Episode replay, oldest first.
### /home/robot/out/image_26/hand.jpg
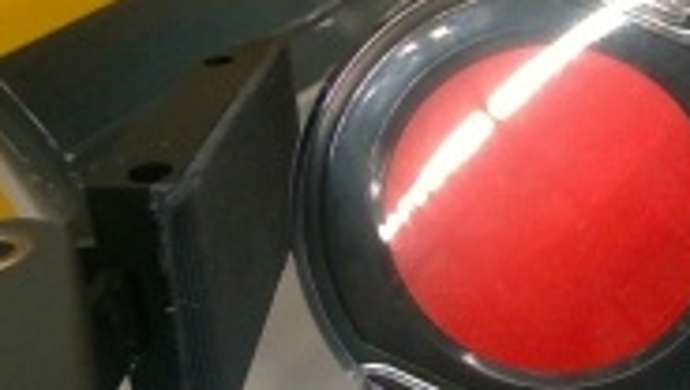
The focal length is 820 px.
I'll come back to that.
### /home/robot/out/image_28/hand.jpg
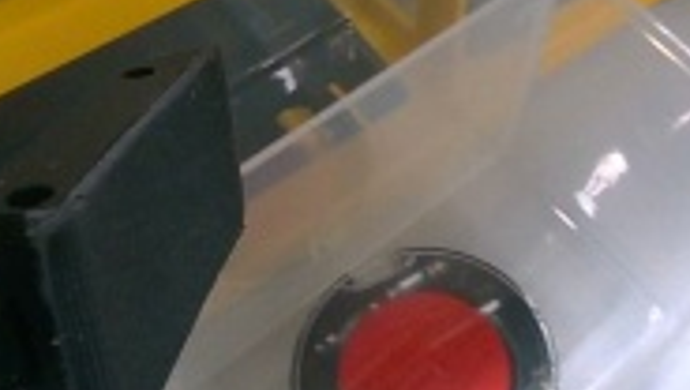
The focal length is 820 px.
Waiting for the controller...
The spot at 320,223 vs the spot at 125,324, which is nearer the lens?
The spot at 125,324
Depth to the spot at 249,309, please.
8.4 in
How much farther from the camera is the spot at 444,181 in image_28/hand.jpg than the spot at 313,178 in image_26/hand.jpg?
5.6 in
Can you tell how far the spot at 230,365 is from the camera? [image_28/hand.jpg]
9.1 in
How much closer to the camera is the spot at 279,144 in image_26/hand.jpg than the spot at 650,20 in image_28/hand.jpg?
1.9 in
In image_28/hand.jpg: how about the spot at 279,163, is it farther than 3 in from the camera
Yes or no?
Yes
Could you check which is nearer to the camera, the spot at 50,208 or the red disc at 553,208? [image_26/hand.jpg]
The red disc at 553,208
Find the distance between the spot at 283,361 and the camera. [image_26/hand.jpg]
8.7 in
